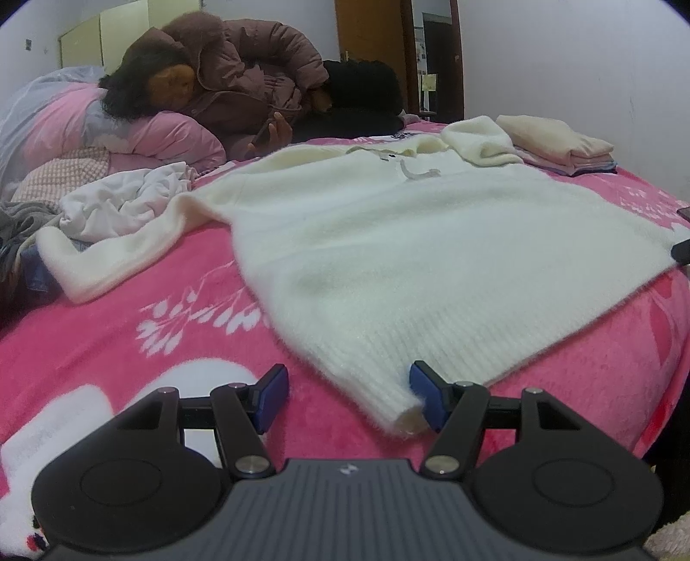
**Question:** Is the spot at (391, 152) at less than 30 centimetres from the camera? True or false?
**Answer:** false

